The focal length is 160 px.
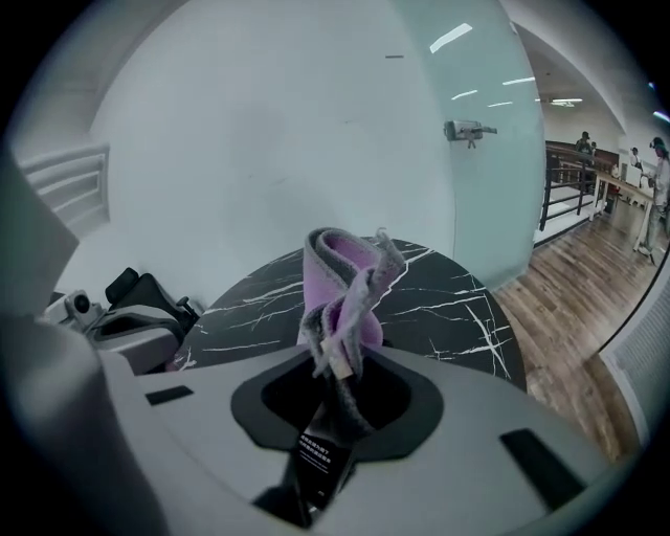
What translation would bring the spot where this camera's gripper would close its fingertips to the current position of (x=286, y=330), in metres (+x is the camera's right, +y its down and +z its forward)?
(-0.098, 0.077, 0.193)

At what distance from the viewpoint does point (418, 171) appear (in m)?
0.608

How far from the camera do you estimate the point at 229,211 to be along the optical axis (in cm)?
69.9

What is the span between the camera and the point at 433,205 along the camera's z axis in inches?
26.92

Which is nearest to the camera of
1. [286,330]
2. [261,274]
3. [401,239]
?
[286,330]

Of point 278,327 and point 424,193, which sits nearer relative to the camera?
point 278,327

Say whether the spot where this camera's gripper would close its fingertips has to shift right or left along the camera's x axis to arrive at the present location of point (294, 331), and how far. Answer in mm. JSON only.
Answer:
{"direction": "left", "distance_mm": 78}

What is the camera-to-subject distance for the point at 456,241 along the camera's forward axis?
0.755 meters

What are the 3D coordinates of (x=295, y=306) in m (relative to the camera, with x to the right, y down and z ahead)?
(-0.098, 0.092, 0.354)

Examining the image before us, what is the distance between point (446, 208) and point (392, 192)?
308mm

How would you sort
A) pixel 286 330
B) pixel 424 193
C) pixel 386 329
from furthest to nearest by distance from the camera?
pixel 424 193 > pixel 286 330 > pixel 386 329

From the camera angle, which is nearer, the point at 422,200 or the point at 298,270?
the point at 298,270

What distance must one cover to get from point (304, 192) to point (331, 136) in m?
0.269

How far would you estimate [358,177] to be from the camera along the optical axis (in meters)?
0.639

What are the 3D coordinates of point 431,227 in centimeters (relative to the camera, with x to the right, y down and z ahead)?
(48.8, -20.2, 74.1)

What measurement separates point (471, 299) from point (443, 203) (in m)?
0.660

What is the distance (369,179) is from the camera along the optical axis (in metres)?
0.642

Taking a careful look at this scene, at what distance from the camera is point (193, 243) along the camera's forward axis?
0.774 metres

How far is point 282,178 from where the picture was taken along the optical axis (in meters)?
0.637

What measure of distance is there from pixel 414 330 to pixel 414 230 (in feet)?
2.171

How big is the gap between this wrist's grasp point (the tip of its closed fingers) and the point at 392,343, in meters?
0.152

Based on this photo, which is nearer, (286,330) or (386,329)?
(386,329)

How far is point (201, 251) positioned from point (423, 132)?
4.433ft

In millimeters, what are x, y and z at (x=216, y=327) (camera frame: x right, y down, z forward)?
(-349, 174, 371)

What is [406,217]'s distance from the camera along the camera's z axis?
72.2 cm

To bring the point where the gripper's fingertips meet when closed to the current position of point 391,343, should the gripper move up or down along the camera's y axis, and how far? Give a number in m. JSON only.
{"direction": "down", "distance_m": 0.062}

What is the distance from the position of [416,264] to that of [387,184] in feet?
1.571
